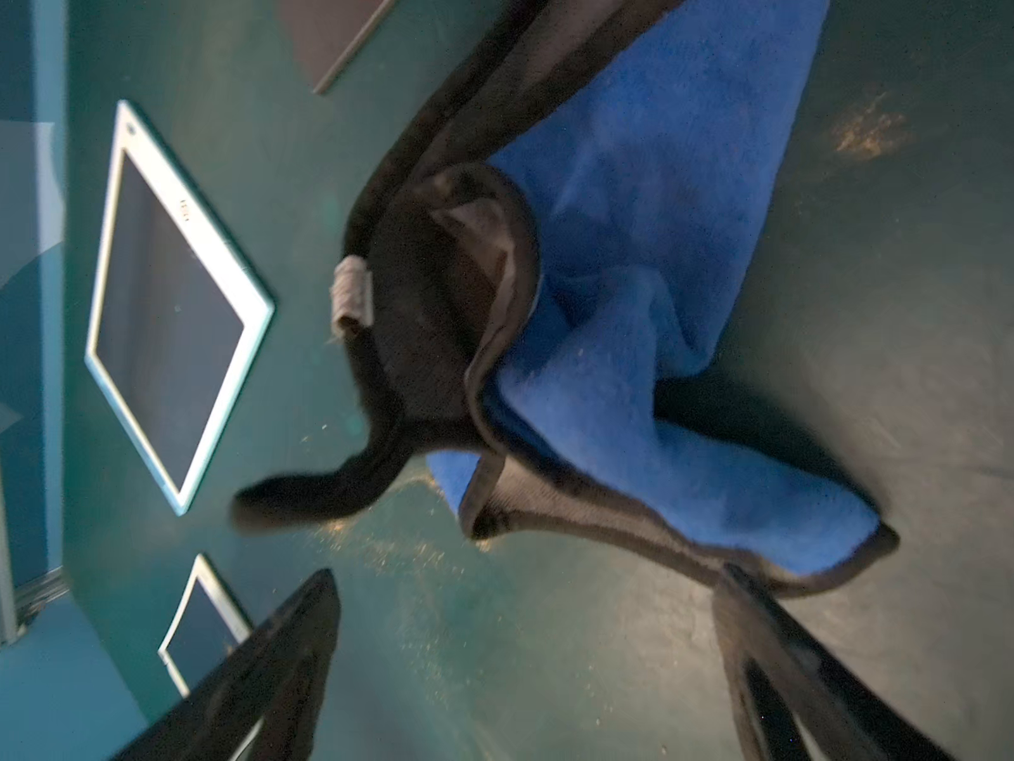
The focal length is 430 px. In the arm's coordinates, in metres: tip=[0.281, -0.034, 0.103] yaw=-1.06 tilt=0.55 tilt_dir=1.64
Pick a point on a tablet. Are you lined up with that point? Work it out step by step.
Tablet: pixel (180, 315)
Going straight down, the gripper lands at: (629, 441)
Gap right in the picture ~ -0.342 m
Gap up in the picture ~ 0.023 m
Picture right, in the arm's axes = (cos(yaw), sin(yaw)) = (cos(-1.06), sin(-1.06)) = (0.489, -0.872)
Picture up, in the arm's axes = (-sin(yaw), cos(yaw)) = (0.872, 0.489)
Move = gap right * picture right + gap up * picture up = -0.342 * (0.489, -0.872) + 0.023 * (0.872, 0.489) = (-0.147, 0.309) m
Goal = tip + move = (0.281, -0.034) + (-0.147, 0.309) = (0.134, 0.275) m
Length of the move = sqrt((-0.147)**2 + 0.309**2) = 0.342 m
Lined up (within 0.02 m)? 0.342 >= 0.02, so no
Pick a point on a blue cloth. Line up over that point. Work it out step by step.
Blue cloth: pixel (644, 170)
Going straight down, the gripper lands at: (629, 441)
Gap right in the picture ~ -0.001 m
Gap up in the picture ~ 0.096 m
Picture right, in the arm's axes = (cos(yaw), sin(yaw)) = (cos(-1.06), sin(-1.06)) = (0.489, -0.872)
Picture up, in the arm's axes = (-sin(yaw), cos(yaw)) = (0.872, 0.489)
Move = gap right * picture right + gap up * picture up = -0.001 * (0.489, -0.872) + 0.096 * (0.872, 0.489) = (0.083, 0.048) m
Goal = tip + move = (0.281, -0.034) + (0.083, 0.048) = (0.364, 0.014) m
Length of the move = sqrt(0.083**2 + 0.048**2) = 0.096 m
Lined up before the move (within 0.02 m)? 0.096 >= 0.02, so no
